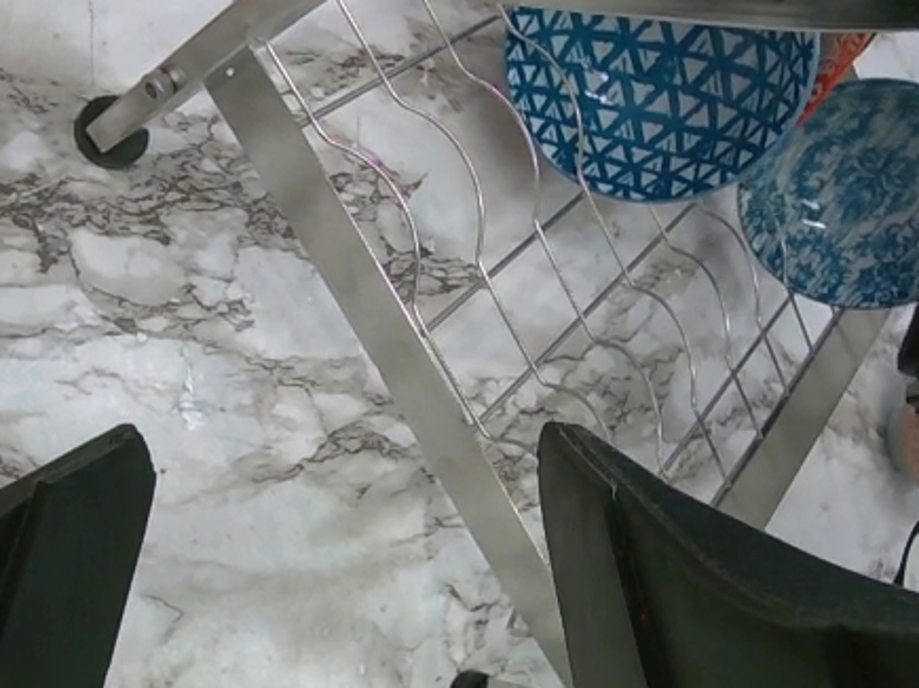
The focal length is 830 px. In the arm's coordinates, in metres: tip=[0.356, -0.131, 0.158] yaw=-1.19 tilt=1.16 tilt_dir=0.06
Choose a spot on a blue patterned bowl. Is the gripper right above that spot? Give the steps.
Blue patterned bowl: pixel (894, 167)
Where the gripper would land: (90, 461)
Error right in the image ≈ 0.353 m
Error up in the image ≈ 0.146 m
Image right, in the arm's axes = (cos(yaw), sin(yaw)) = (cos(-1.19), sin(-1.19)) = (0.372, -0.928)
Image up, in the arm's axes = (-sin(yaw), cos(yaw)) = (0.928, 0.372)
Move = error right · image right + error up · image up = 0.353 · (0.372, -0.928) + 0.146 · (0.928, 0.372) = (0.267, -0.273) m
Target = tip + move = (0.356, -0.131) + (0.267, -0.273) = (0.623, -0.404) m
Length of the move = √(0.267² + (-0.273)²) = 0.382 m
Lined up (within 0.02 m)? 0.382 ≥ 0.02, so no
